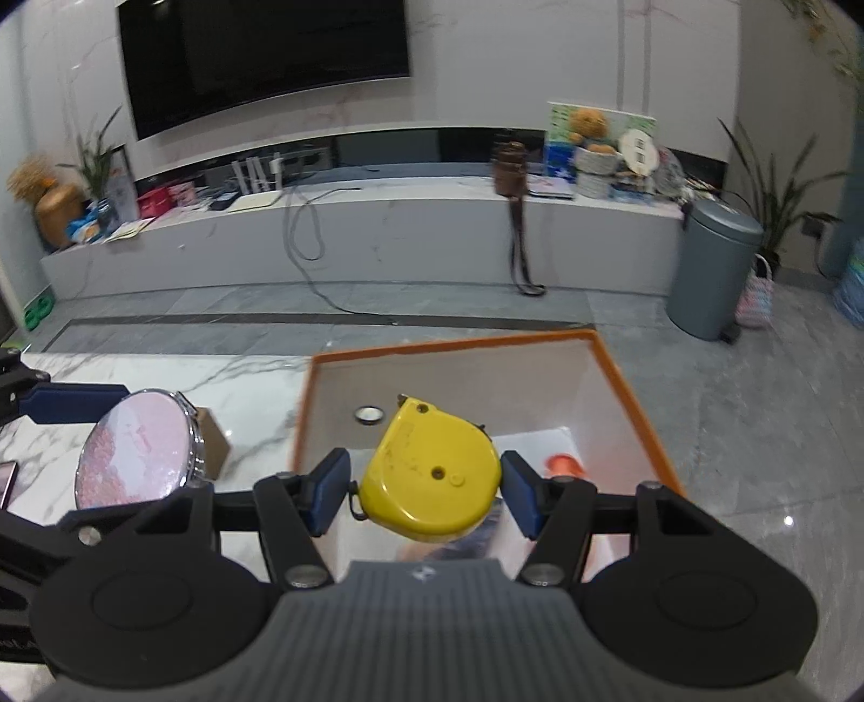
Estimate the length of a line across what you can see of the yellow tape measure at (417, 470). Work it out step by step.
Physical size ≈ 4.3 cm
Edges: (375, 450), (491, 505)
Size in pixels = √((491 - 375)² + (505 - 450)²) = 128 px
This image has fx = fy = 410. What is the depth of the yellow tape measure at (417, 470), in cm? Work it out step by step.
Distance = focal length × physical size / size in pixels = 410 × 4.3 / 128 = 13.8 cm
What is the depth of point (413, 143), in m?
1.35
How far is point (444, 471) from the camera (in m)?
0.13
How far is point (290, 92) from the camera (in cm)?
109.8
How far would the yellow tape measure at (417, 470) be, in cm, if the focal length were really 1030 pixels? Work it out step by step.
Distance = focal length × physical size / size in pixels = 1030 × 4.3 / 128 = 34.6 cm
